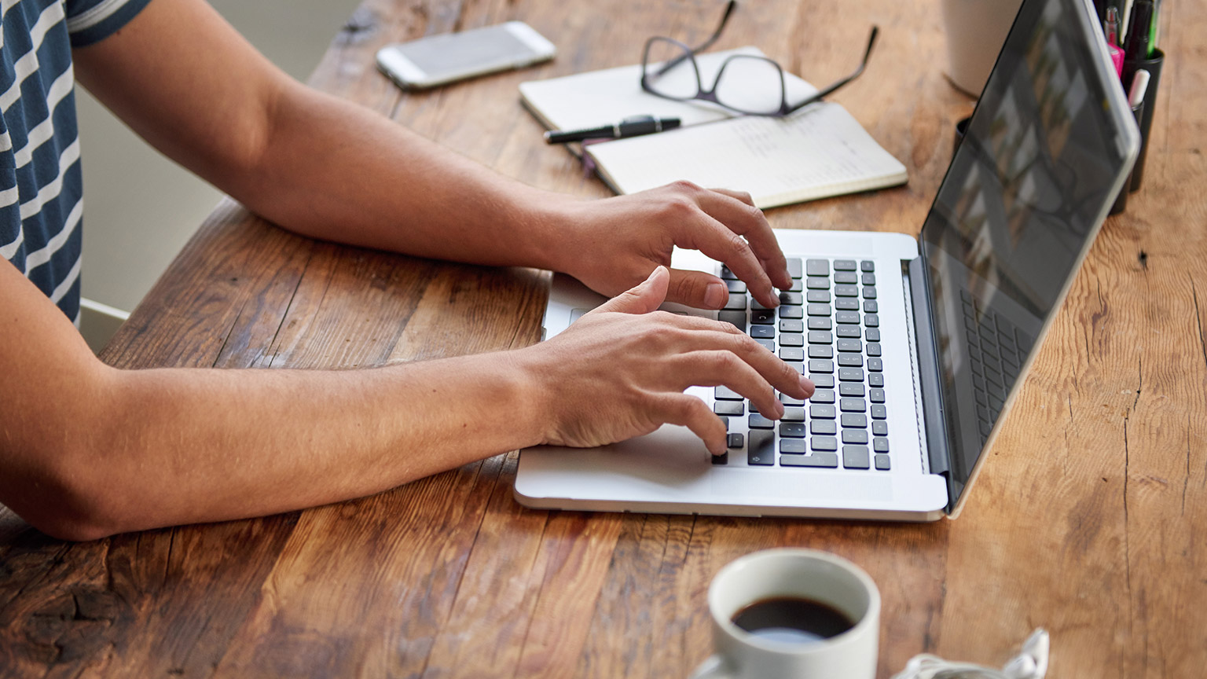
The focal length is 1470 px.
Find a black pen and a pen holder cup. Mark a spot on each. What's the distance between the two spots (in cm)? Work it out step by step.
Black pen: pixel (614, 130), depth: about 120.1 cm
Pen holder cup: pixel (1146, 105), depth: about 109.7 cm
Gap across the image: about 39.8 cm
Depth gap = 120.1 - 109.7 = 10.4 cm
Distance = sqrt(gap across the image^2 + depth gap^2) = sqrt(39.8^2 + 10.4^2) = 41.1 cm
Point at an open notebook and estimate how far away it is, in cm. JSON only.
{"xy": [716, 138], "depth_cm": 120.3}
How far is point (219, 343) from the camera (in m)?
1.004
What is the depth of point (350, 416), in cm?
89.3
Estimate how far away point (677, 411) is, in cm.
89.9
